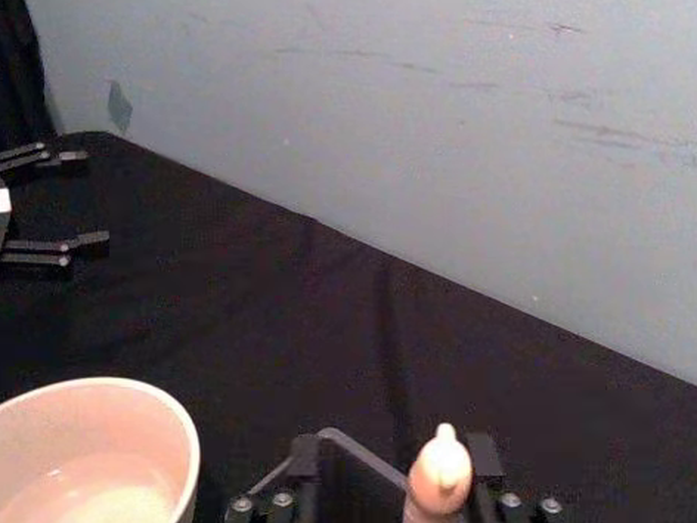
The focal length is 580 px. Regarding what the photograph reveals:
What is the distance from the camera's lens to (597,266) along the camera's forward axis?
42.8cm

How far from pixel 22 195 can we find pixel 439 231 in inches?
19.87

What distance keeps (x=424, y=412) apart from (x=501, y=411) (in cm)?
5.3

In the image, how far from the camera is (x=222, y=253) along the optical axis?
1.875ft

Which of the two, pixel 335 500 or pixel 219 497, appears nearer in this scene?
pixel 335 500

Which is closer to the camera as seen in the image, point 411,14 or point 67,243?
point 67,243

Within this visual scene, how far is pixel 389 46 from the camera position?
1.548 feet

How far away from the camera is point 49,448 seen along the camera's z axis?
0.321 meters

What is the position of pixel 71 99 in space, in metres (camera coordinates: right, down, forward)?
(-0.425, -0.249, 0.906)

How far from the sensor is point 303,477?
0.471 feet

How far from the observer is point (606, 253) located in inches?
16.44

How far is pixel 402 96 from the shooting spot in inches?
19.06

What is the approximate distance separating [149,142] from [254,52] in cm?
28.2

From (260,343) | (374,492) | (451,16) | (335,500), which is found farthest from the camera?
(260,343)

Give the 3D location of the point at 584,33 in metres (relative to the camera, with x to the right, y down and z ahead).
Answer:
(0.150, -0.145, 0.366)

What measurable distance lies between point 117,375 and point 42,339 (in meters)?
0.086

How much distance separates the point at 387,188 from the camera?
1.772 feet
